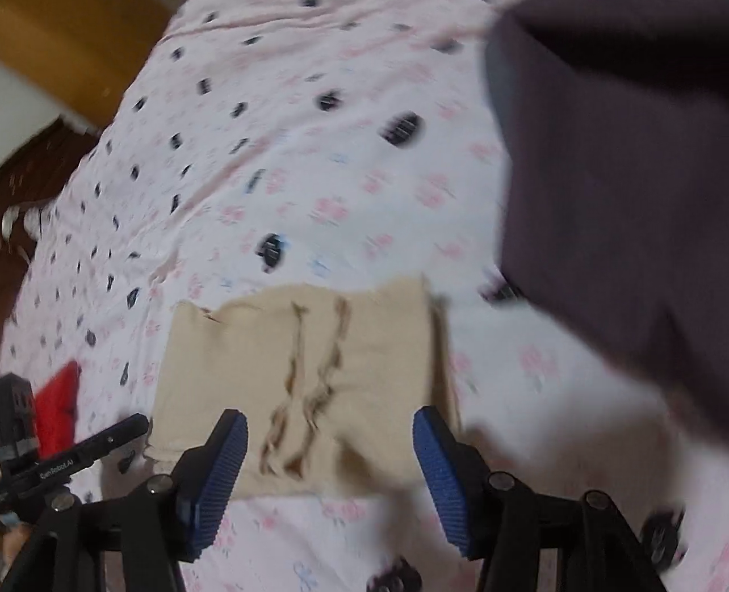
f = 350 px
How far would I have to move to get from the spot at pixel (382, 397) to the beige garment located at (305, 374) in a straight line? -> 5.3cm
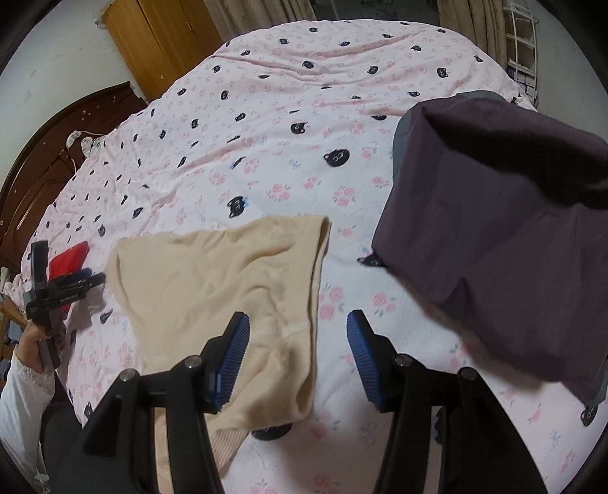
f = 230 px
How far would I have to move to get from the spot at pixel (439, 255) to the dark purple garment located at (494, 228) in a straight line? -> 4.5cm
